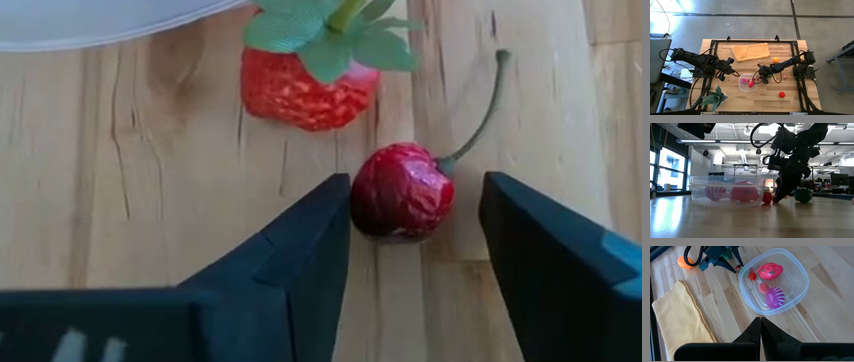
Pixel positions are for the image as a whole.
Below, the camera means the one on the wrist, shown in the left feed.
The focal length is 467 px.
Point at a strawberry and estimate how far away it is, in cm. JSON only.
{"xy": [307, 85], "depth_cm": 10.6}
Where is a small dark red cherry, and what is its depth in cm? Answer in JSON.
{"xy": [400, 190], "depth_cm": 9.8}
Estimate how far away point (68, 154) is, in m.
0.130
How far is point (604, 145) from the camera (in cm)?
11.2
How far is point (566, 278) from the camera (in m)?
0.068
